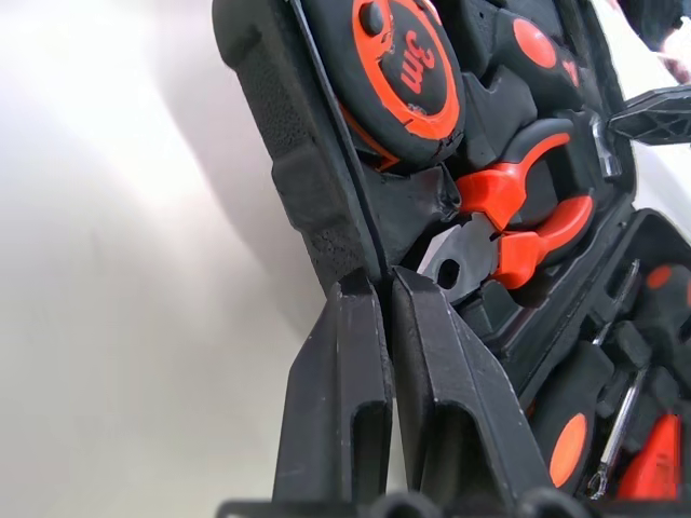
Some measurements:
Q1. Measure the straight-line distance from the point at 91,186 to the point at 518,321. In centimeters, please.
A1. Approx. 14.1 centimeters

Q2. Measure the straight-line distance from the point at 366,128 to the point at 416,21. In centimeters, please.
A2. Approx. 3.7 centimeters

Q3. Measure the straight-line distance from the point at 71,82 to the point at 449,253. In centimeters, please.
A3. Approx. 13.6 centimeters

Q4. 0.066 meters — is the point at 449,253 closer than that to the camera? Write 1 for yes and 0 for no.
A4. 0

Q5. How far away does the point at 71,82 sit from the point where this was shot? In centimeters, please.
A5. Approx. 14.1 centimeters

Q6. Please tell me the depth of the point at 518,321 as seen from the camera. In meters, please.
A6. Approx. 0.139 meters

